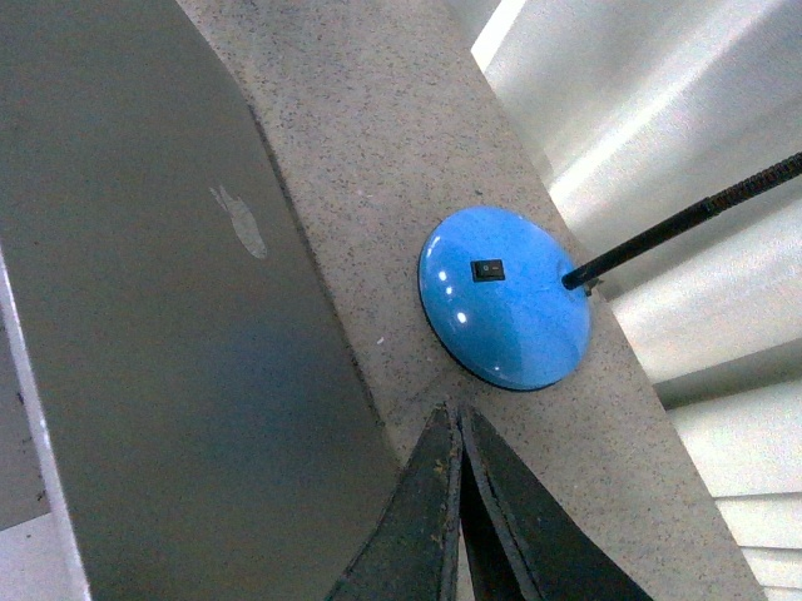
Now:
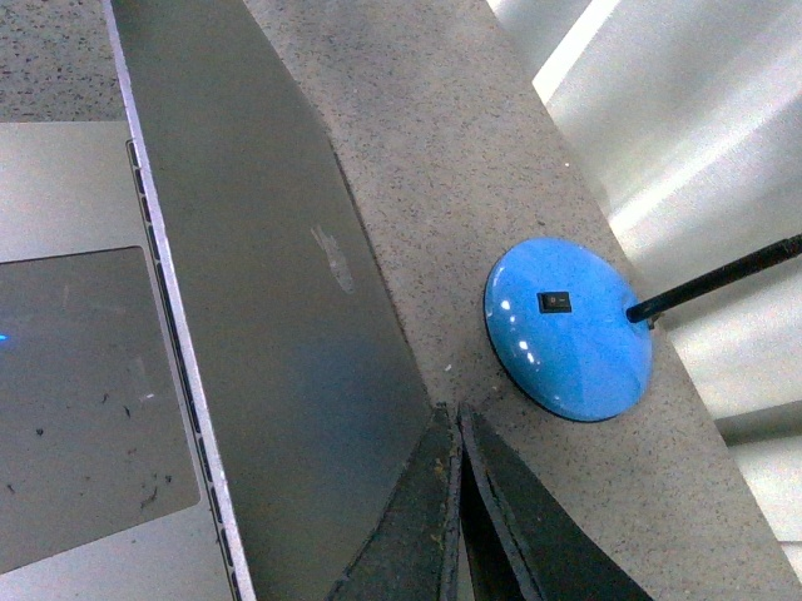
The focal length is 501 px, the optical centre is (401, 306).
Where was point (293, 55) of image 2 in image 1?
[212, 18]
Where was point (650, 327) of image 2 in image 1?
[588, 294]
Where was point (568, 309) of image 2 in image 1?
[501, 277]
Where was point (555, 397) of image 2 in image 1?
[493, 367]
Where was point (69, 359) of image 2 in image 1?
out of view
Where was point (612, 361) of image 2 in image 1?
[548, 328]
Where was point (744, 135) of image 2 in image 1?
[672, 97]
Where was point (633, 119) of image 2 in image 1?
[571, 86]
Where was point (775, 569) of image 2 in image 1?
[708, 524]
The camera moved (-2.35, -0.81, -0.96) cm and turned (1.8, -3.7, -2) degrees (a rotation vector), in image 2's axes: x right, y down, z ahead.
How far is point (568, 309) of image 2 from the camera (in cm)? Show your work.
Match in image 1: (501, 277)
Lens distortion: small
Without the rotation = (501, 277) rotated by (-1.8, 3.7, 2) degrees = (536, 297)
Disparity in x = 536 - 568 = -32 px
Pixels from centre = 536 - 401 = 135 px
Depth = (focal length × move right - pixels from centre × move ahead) / disparity = (501 × (-2.35) - 135 × (-0.96)) / (-32) = (-1177.35 - (-129.6)) / (-32) = -1047.75 / (-32) = 32.7 cm
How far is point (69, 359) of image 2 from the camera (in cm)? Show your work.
Match in image 1: out of view, so can't triangulate
Estimated depth ≈ 23.2 cm
